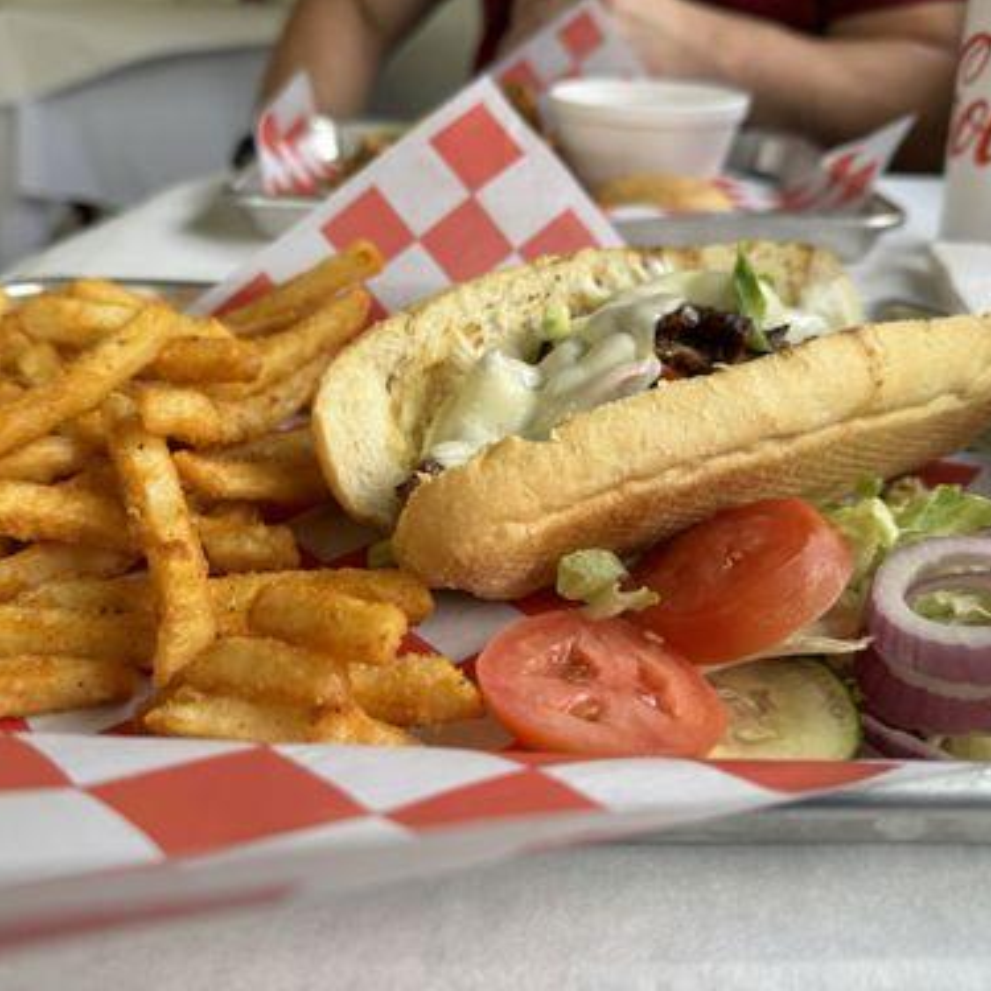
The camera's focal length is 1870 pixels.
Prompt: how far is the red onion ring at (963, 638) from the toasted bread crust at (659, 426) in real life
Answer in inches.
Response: 3.8 in.

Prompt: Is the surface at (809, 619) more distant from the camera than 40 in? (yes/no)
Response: No.

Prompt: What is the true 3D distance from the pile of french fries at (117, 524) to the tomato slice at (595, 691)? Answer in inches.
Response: 5.5 in.

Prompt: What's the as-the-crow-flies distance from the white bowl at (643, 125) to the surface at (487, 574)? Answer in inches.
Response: 14.5 in.

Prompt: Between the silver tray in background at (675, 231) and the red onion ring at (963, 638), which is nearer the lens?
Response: The red onion ring.

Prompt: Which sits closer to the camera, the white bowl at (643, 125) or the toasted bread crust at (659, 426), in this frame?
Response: The toasted bread crust.

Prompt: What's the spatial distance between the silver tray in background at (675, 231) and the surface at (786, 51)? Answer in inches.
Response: 12.4 in.

